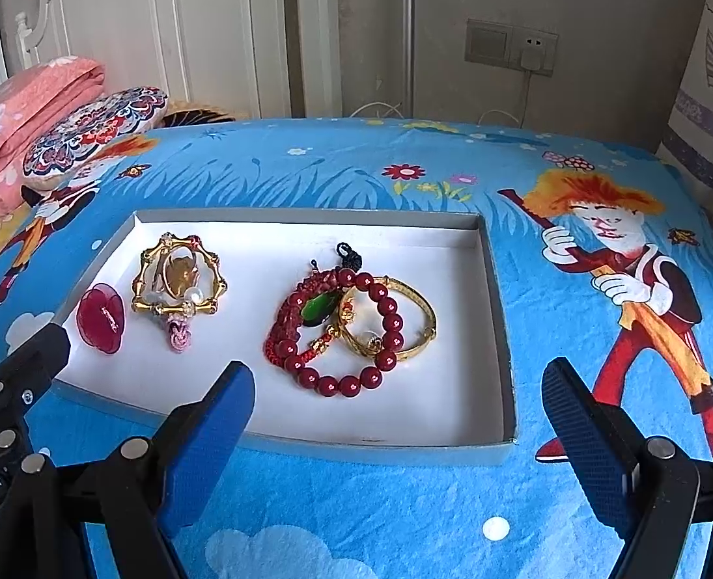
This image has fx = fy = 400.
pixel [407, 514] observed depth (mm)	171
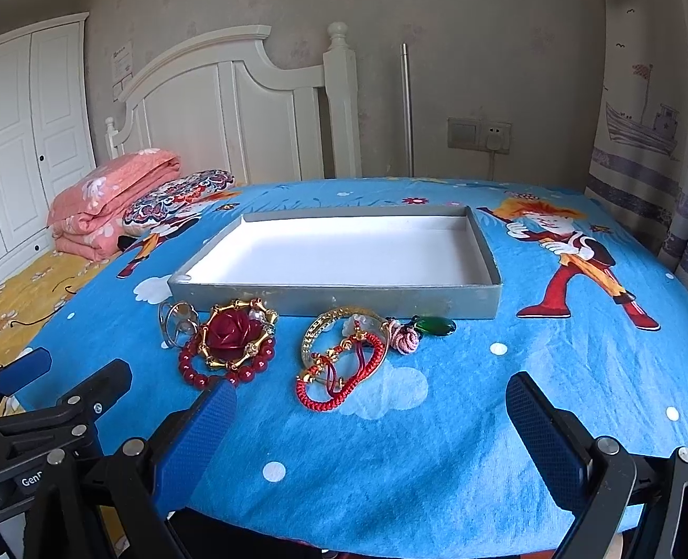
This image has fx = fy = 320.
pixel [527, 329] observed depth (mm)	220
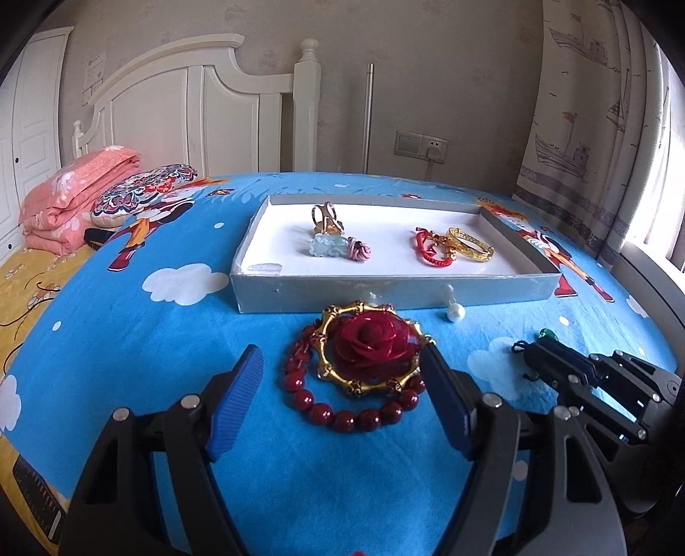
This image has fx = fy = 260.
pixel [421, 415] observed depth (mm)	124
